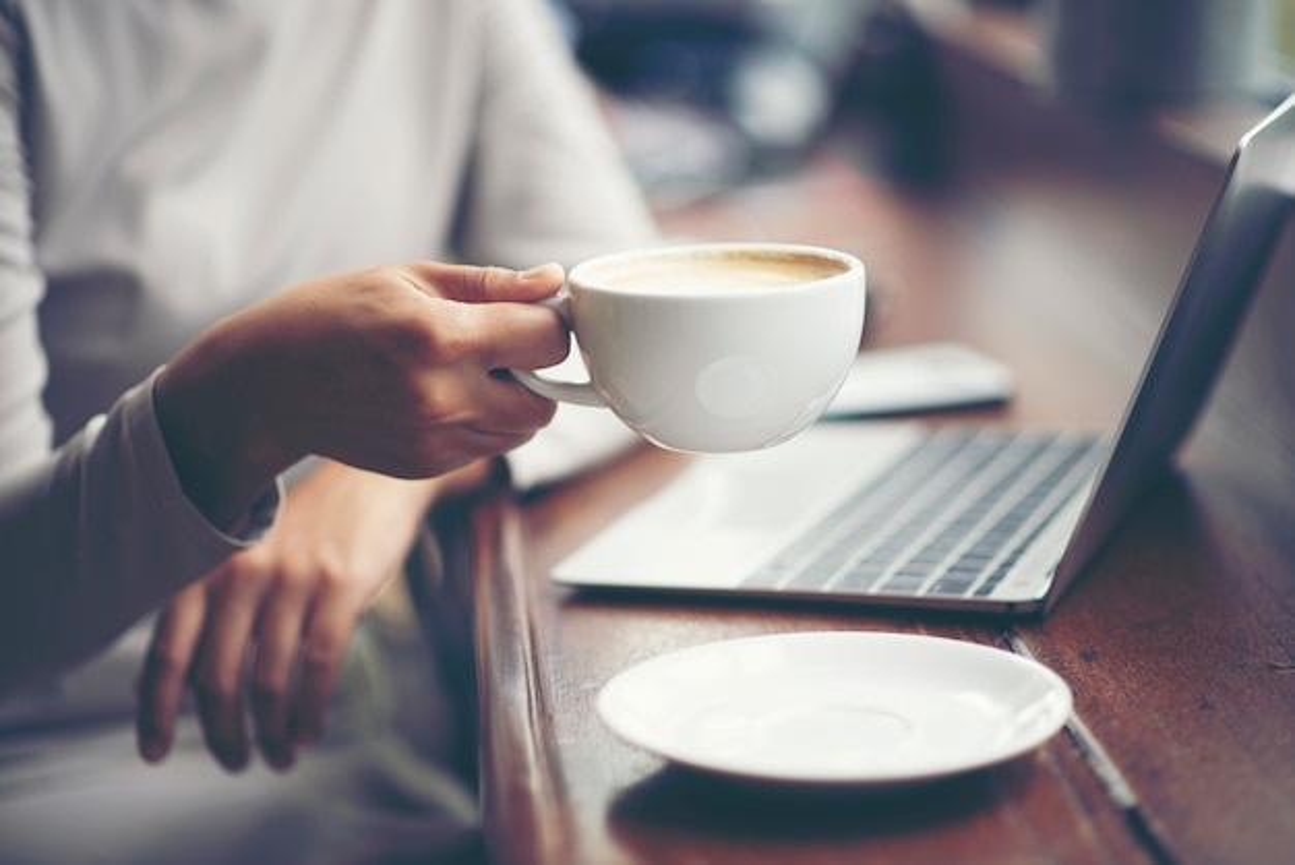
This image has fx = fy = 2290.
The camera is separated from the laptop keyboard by 37.0 inches.
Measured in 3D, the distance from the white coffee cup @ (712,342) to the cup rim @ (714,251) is 4.0 inches.
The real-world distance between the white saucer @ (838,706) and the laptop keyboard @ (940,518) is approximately 8.6 inches.
